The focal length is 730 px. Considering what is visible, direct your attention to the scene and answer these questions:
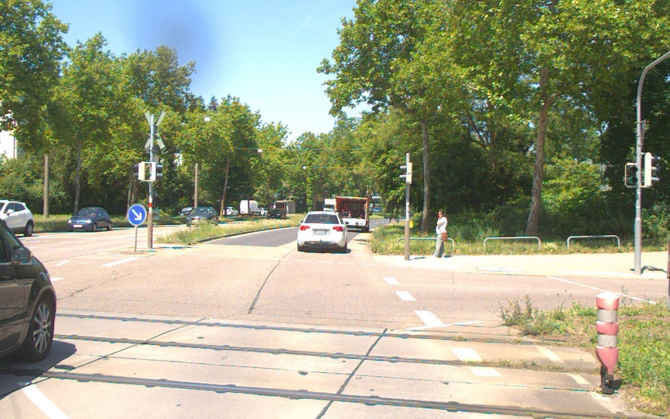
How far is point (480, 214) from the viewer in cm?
3864

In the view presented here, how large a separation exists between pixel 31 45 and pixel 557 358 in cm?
4140

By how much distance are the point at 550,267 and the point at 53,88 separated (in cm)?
3184

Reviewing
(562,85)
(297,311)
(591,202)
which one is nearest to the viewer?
(297,311)

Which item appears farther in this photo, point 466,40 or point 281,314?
point 466,40

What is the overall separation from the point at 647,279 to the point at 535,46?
964cm

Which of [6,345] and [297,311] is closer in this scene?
[6,345]

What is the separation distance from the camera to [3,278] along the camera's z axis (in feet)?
20.1

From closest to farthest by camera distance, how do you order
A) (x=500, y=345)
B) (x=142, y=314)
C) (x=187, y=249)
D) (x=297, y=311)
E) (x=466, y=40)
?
(x=500, y=345), (x=142, y=314), (x=297, y=311), (x=187, y=249), (x=466, y=40)

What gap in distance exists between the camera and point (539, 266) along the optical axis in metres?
21.1

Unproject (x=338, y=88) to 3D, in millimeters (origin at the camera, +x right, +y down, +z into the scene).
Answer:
(176, -5474, 34562)

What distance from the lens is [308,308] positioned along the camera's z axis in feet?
36.9

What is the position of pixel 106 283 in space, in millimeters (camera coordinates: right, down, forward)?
(-4275, 1324, 13520)

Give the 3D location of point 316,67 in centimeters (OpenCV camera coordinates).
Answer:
(-90, -665, 3573)

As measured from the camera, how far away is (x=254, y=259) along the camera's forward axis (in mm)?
21371

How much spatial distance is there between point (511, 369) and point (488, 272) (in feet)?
41.3

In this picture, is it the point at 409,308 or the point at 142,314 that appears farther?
the point at 409,308

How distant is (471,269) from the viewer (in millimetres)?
20429

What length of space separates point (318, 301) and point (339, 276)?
4.81 m

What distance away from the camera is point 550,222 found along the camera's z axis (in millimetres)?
33680

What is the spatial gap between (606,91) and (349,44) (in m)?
12.2

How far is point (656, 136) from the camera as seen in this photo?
120 feet

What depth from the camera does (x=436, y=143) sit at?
44.4 meters
